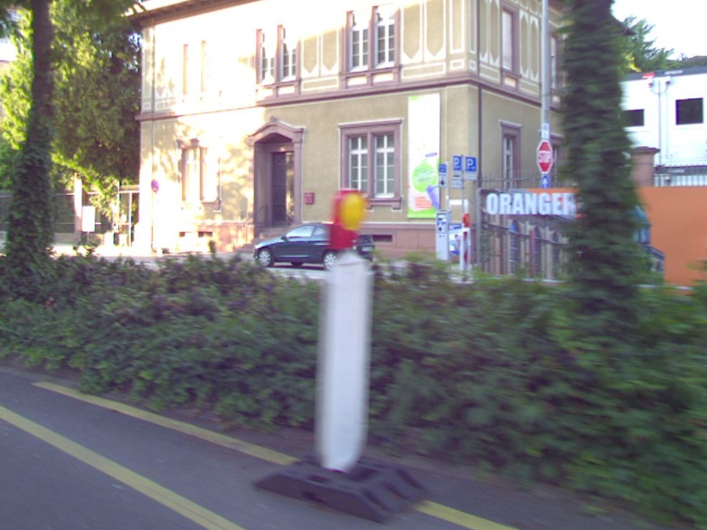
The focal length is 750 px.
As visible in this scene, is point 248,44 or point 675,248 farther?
point 248,44

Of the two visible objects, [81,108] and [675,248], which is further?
[81,108]

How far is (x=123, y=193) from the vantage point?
35492 millimetres

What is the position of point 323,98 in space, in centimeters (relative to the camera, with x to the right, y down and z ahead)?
(-111, -588, 2694)

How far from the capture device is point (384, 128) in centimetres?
2577

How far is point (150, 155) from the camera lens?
3300 cm

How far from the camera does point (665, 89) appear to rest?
22.1 meters

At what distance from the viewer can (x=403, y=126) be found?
2538 cm

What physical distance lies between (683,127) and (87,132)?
24.2m

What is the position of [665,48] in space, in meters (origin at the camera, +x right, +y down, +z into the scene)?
(21.72, -14.67, 51.78)

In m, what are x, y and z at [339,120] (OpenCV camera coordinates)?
(-0.49, -5.12, 26.89)

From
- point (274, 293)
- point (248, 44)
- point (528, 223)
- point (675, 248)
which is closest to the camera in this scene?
point (274, 293)

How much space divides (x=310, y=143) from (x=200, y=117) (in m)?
6.12

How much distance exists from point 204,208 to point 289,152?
462 centimetres

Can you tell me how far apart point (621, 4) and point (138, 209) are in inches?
1341

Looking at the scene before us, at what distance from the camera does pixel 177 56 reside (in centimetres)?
3181

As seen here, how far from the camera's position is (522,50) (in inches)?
1087

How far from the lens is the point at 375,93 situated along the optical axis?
1013 inches

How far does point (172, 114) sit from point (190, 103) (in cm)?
97

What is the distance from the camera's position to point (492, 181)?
25642mm

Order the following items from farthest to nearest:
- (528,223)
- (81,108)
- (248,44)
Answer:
(81,108)
(248,44)
(528,223)

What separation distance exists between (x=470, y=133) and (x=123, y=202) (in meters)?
18.9

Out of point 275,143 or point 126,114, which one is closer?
point 275,143
